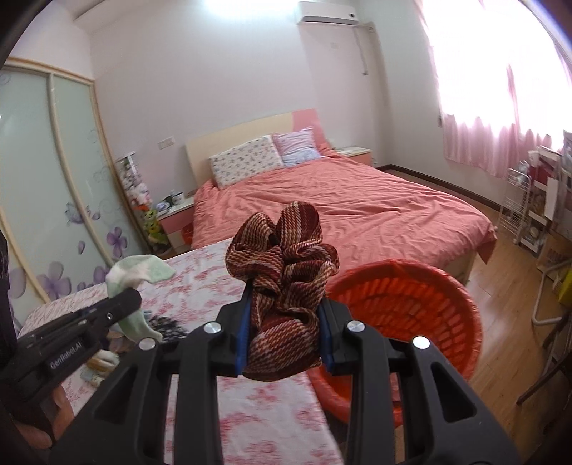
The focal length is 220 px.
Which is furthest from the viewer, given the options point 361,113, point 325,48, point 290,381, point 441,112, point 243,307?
point 361,113

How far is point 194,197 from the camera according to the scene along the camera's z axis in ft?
6.449

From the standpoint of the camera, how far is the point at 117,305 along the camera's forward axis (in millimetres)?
128

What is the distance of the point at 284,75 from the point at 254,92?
16.27 inches

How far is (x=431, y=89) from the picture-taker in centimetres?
167.0

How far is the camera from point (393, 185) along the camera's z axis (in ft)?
4.145

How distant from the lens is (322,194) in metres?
1.389

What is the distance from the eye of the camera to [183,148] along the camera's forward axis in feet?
6.686

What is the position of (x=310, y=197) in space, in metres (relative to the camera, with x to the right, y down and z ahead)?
(0.170, -0.233, 1.400)

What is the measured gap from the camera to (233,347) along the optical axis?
71 mm

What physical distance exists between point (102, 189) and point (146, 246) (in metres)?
0.939

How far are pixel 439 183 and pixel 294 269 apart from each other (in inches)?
111.86

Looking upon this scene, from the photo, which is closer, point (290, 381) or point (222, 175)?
point (290, 381)

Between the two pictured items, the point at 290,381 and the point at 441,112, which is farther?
the point at 441,112

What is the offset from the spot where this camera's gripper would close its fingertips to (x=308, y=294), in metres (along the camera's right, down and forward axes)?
(0.010, -0.009, -0.032)

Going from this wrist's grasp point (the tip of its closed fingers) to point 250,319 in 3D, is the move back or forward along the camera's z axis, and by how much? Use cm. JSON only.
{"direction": "back", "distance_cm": 3.8}

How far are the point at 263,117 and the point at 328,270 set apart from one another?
2.442 meters

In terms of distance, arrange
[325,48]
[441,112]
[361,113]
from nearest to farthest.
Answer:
[441,112] → [325,48] → [361,113]

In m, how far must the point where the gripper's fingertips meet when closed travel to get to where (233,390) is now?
0.196

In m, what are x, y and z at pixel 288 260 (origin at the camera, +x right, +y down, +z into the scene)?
(0.002, 0.014, 0.109)

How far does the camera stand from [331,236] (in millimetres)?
940

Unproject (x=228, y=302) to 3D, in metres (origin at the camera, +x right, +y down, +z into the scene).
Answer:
(-0.097, 0.120, 0.364)

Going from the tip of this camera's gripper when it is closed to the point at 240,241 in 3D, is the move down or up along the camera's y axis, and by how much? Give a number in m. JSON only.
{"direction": "up", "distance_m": 0.032}

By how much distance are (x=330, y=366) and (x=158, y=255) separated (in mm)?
2584

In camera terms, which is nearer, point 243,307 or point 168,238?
point 243,307

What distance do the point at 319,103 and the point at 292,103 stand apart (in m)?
0.351

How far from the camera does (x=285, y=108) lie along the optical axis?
86.15 inches
